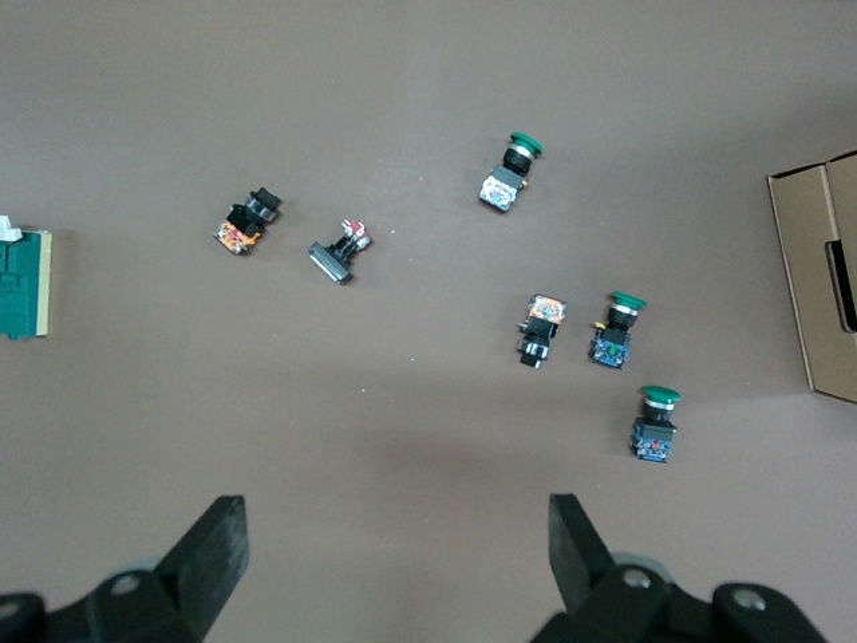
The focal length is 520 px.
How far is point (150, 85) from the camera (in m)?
0.587
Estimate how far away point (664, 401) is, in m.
0.554
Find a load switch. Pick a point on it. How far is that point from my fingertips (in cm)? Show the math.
Where the fingertips would meet: at (397, 512), depth ≈ 16.4 cm
Load switch: at (24, 284), depth ≈ 57.7 cm
Ahead = object depth - fingertip depth = 57.7 - 16.4 = 41.3 cm
Right of the fingertips ≈ -44.7 cm
Down from the fingertips ≈ -10.4 cm
Total distance = sqrt(ahead^2 + right^2 + down^2) = sqrt(41.3^2 + (-44.7)^2 + (-10.4)^2) = 61.7 cm
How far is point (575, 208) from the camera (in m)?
0.573
